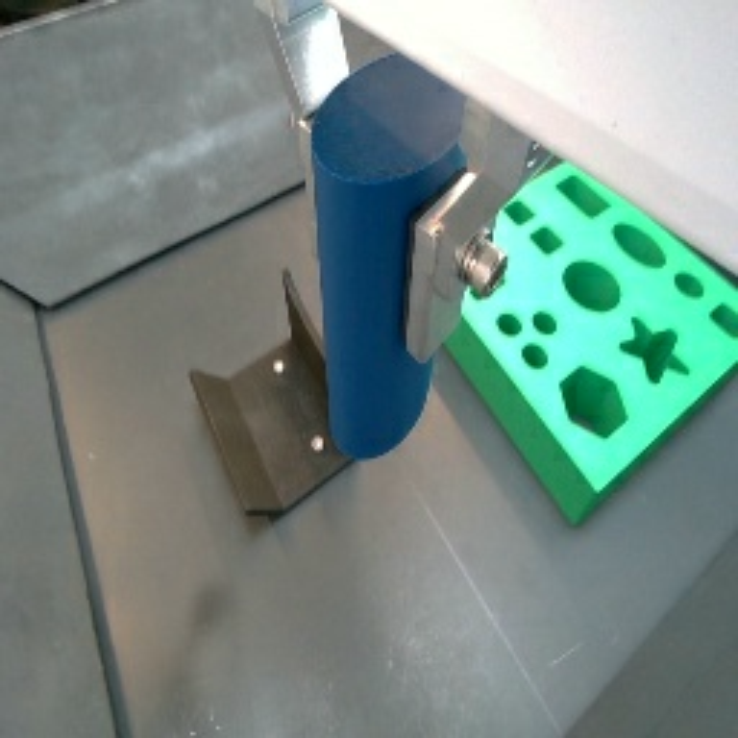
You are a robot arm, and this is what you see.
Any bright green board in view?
yes
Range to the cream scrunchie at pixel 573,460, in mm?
no cream scrunchie in view
